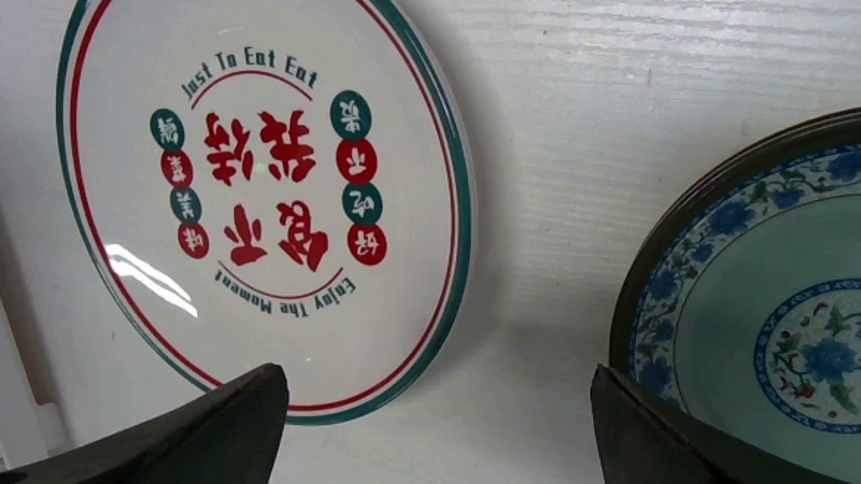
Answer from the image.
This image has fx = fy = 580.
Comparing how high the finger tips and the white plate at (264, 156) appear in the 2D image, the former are lower.
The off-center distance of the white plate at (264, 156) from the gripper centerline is 77 mm left.
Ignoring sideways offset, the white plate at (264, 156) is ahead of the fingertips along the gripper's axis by 119 mm.
